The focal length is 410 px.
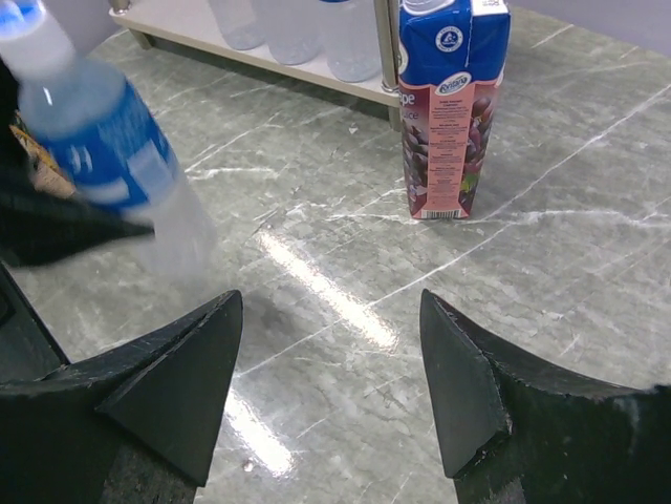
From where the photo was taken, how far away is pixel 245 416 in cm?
38.7

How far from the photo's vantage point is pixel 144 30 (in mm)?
601

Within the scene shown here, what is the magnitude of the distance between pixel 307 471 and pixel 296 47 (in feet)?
1.446

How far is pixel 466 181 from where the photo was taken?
14.69 inches

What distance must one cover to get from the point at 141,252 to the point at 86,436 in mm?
269

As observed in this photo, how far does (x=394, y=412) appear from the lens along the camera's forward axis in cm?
36.5

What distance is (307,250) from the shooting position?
1.481 ft

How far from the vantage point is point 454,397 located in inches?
3.89

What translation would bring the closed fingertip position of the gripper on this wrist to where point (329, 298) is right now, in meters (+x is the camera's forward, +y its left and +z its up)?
(0.273, 0.008, -0.032)

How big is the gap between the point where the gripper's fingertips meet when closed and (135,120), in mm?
171

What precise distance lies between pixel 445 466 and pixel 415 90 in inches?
9.70

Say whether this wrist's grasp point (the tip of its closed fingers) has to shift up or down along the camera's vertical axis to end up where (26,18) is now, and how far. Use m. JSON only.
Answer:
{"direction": "up", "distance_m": 0.125}

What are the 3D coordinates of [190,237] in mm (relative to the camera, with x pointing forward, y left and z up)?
(310, 115, 9)

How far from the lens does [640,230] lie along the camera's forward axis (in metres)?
0.394

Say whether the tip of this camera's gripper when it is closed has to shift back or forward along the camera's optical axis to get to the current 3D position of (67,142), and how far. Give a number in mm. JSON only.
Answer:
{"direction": "forward", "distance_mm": 69}

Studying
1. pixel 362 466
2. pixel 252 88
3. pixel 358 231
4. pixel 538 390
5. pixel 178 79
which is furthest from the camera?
pixel 178 79

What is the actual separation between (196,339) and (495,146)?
43.9 cm

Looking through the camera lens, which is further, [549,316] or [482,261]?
[482,261]

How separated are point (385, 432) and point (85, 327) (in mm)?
352

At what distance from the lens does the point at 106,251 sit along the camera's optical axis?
1.653 ft

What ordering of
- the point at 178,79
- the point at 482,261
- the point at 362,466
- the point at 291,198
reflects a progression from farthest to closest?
1. the point at 178,79
2. the point at 291,198
3. the point at 482,261
4. the point at 362,466

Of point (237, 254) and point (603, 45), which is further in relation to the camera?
point (603, 45)

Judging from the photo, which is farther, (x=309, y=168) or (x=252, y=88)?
(x=252, y=88)

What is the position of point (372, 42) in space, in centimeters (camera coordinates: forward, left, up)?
(41.7, -3.0, 21.0)

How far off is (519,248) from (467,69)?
206mm

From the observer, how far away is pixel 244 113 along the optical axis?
561 mm

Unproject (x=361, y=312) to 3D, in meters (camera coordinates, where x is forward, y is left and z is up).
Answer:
(0.410, -0.018, -0.062)
